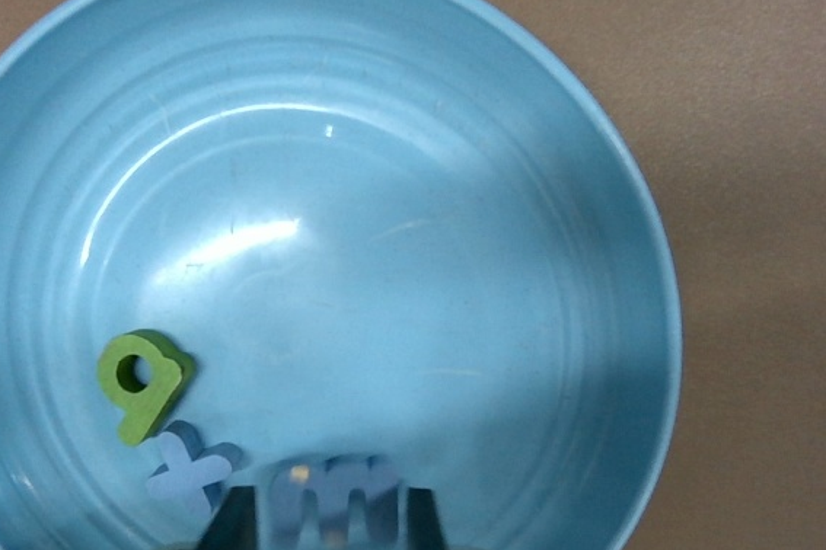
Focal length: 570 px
- Which edge of the small green letter at (144, 400), left or right as the camera sees it, should a person grab to hold it at the end nearest the gripper?
- Right
- If this photo were printed across a two-page spread, which page would the small green letter at (144, 400) be on, left or right?
- Left
